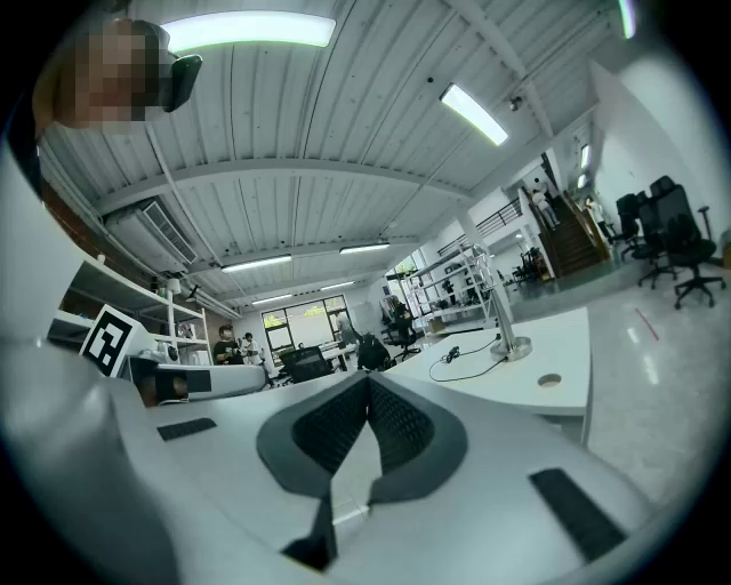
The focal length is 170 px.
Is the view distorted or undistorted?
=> Distorted
How far from the spot at 514,314 is the spot at 271,254? In metres, please. No need to be exact. Number only.
=> 5.1
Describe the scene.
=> A fisheye view shows a gripper with dark, textured fingers in front of a white table in a large room. Shelves and a black-and-white square marker are on the left, with black office chairs and a staircase on the right. Several people are in the background, and a blurred-out face is at the upper left.
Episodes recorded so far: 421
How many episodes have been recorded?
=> So far, 421 episodes have been recorded.
The spot at 424,207 to the lamp located at 501,317, how far? In metres, please. No need to be exact. Number only.
=> 3.4
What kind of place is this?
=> It is a large indoor office or workshop space with desks, chairs and shelves.
